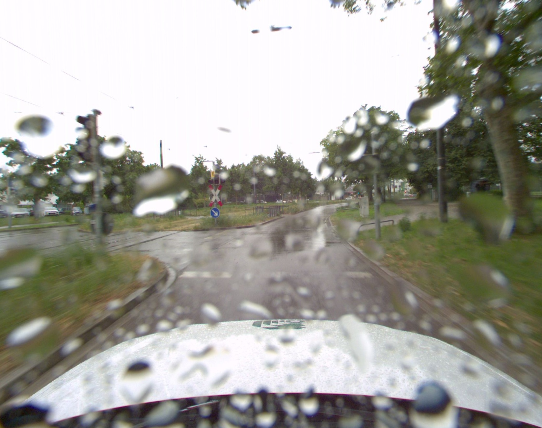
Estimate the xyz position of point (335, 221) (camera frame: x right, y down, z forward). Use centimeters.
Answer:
(403, 46, 1991)

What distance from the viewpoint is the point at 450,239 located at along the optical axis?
8.25 m

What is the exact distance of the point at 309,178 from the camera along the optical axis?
50.5 metres

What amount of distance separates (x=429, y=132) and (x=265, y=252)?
32520mm

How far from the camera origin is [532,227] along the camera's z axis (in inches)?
306

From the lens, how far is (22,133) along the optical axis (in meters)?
30.6

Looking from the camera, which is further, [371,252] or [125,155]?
[125,155]

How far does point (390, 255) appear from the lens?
25.4 feet

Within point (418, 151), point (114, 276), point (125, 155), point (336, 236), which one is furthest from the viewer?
point (125, 155)

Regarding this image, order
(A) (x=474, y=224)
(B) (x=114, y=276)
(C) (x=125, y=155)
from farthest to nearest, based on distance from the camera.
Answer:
1. (C) (x=125, y=155)
2. (A) (x=474, y=224)
3. (B) (x=114, y=276)

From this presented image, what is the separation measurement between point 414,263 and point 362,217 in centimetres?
1336

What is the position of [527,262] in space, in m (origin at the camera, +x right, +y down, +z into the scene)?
(4.46, 0.83, 5.56)

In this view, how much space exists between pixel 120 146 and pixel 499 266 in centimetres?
4234

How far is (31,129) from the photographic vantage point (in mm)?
30602

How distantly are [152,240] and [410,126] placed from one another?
3465 centimetres

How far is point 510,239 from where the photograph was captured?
734 centimetres

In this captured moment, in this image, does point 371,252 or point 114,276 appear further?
point 371,252

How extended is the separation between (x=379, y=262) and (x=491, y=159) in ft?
97.4

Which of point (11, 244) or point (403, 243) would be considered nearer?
point (403, 243)

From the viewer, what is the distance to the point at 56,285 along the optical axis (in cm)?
476

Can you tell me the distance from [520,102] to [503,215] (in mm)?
2838

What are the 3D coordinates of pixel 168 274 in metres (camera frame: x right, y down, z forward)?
(-2.09, 1.21, 6.59)

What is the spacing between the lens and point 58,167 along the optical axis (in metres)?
36.8
